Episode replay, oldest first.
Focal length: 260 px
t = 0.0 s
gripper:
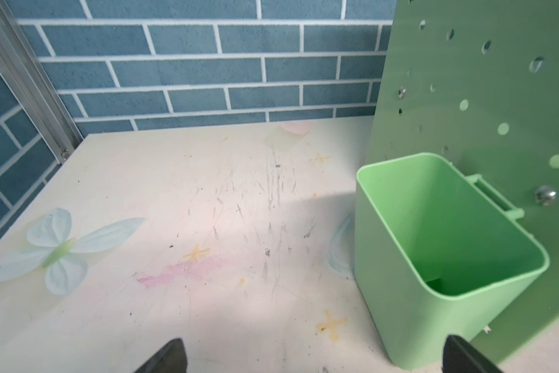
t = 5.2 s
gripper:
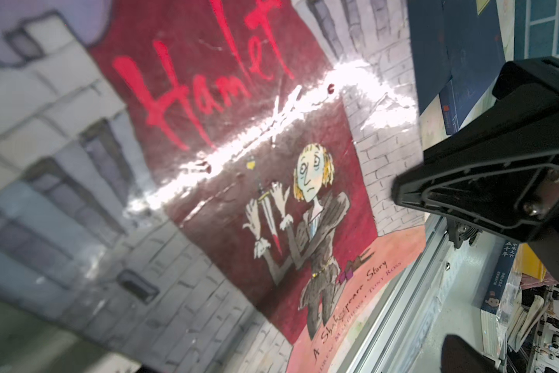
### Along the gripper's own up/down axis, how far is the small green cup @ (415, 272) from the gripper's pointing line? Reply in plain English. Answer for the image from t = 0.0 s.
Just 1.0 cm up.

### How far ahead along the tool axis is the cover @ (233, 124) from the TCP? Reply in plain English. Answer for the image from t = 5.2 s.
Approx. 0.7 cm.

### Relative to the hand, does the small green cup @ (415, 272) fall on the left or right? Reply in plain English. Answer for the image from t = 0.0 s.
Right, that's it.

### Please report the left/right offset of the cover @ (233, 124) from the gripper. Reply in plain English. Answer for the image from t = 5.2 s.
It's 2.0 cm to the left.

